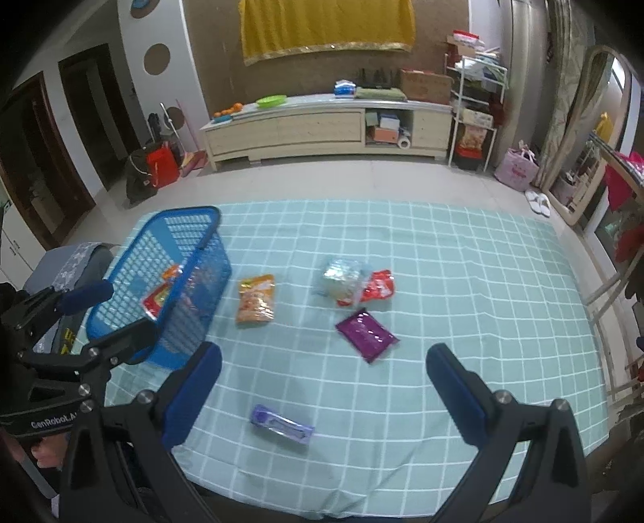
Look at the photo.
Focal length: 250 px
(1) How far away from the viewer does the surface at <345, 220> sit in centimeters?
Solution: Roughly 49.0 cm.
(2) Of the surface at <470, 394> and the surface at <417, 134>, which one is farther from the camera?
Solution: That's the surface at <417, 134>.
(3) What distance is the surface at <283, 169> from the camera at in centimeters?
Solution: I'd estimate 152.8 cm.
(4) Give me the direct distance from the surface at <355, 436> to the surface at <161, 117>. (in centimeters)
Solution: It's about 251.2 cm.
